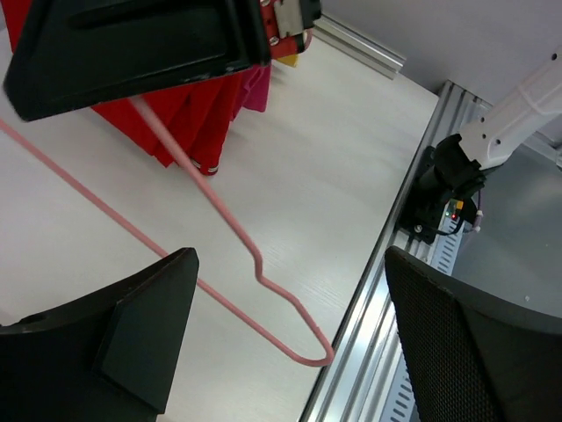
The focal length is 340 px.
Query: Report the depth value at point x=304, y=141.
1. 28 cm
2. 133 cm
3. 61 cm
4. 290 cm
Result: 3.
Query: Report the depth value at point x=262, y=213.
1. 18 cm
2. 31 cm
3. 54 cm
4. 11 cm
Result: 3.
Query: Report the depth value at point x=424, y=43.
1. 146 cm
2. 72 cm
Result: 2.
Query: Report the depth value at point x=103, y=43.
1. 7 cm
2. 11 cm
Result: 2.
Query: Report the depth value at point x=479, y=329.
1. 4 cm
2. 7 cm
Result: 2.
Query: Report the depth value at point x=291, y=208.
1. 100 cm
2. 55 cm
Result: 2.
